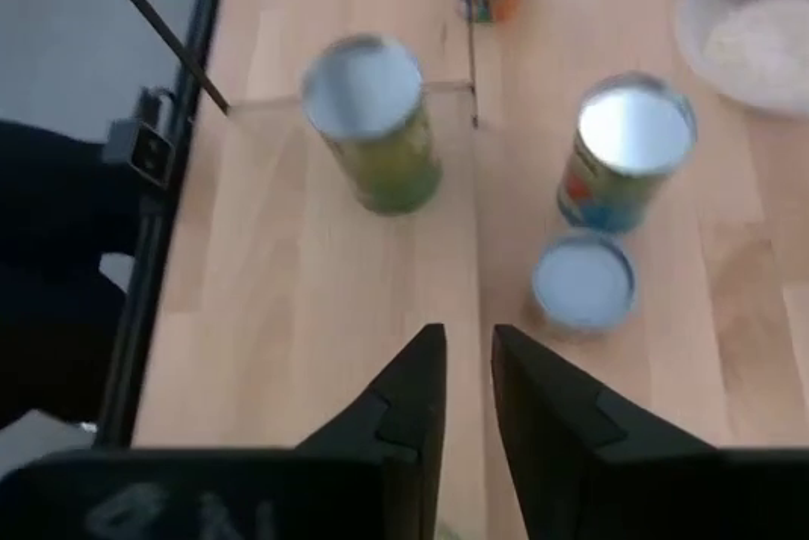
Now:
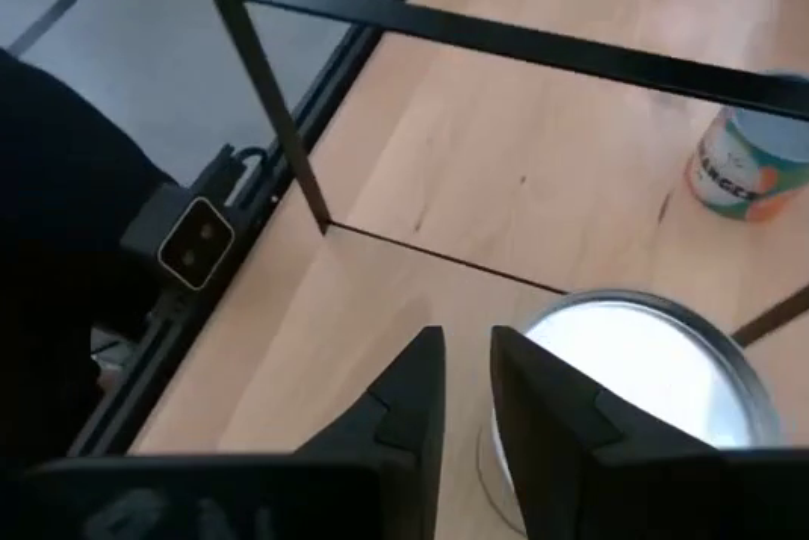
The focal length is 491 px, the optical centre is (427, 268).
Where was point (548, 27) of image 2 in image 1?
out of view
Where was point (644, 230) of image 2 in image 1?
[435, 50]
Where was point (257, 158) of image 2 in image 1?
[168, 97]
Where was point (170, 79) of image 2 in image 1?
[58, 111]
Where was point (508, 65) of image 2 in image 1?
out of view
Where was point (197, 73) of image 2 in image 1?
[81, 97]
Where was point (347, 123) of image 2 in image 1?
[220, 54]
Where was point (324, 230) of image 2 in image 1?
[226, 112]
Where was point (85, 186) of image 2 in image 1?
[42, 189]
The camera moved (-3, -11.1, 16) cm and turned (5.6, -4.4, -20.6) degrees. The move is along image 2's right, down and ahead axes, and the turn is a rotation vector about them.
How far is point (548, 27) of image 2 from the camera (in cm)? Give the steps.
In image 1: out of view, so can't triangulate
Depth by eye: about 38.1 cm
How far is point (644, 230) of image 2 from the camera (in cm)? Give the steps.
In image 1: (435, 50)
Lens distortion: small
Corrected for the turn = (435, 50) rotated by (-5.6, 4.4, 20.6) degrees = (537, 125)
Parallax in x = 537 - 644 = -107 px
Pixels from centre = 537 - 427 = 110 px
Depth = (focal length * move right - pixels from centre * move ahead) / parallax = (491 * (-3) - 110 * 16) / (-107) = (-1473 - 1760) / (-107) = -3233 / (-107) = 30.2 cm
